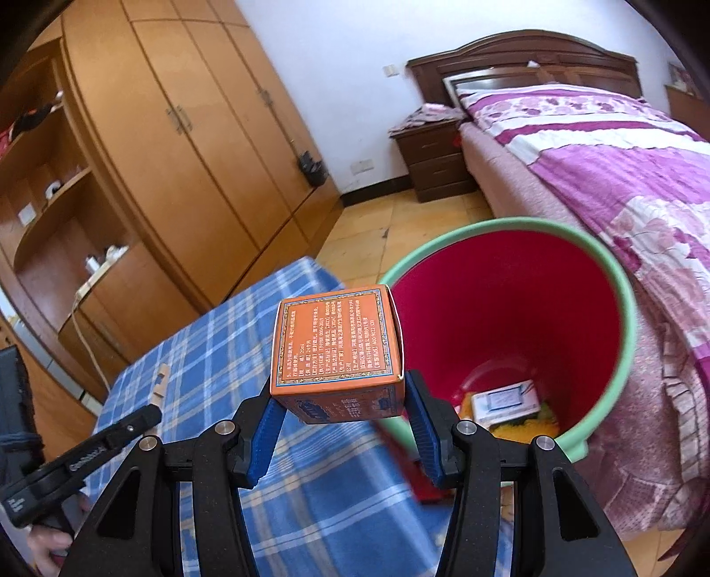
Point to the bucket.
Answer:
(621, 284)

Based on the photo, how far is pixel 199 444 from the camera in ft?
0.203

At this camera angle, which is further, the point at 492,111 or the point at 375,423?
the point at 492,111

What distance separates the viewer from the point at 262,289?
45.5 centimetres

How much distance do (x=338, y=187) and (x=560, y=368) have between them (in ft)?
7.203

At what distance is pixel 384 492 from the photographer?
0.153 metres

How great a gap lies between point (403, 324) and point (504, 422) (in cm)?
18.8

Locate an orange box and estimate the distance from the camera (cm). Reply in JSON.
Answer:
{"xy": [338, 351], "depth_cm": 9.7}

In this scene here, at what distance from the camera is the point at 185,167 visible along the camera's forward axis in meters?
0.864

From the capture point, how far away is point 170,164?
31.44 inches

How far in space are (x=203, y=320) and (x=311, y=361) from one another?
0.460 m

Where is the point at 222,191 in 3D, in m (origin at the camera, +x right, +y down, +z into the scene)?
(-0.557, -0.496, 1.053)

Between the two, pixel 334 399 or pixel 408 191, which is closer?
pixel 334 399

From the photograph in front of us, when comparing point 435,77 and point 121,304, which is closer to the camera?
point 121,304

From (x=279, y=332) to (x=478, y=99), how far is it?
1858 mm

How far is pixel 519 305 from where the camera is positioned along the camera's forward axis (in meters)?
0.295

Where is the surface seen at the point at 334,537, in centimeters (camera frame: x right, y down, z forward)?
(-1.0, 15.9, 13.7)

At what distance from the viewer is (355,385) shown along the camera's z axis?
0.088 meters

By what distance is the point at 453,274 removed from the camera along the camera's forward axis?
299 mm
